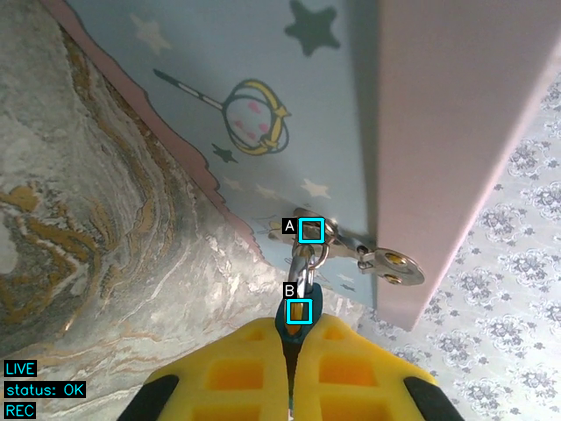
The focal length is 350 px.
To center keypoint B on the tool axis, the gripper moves 2 millimeters right and 13 millimeters up.
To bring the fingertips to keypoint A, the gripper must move 5 millimeters right, 31 millimeters up and 5 millimeters forward.
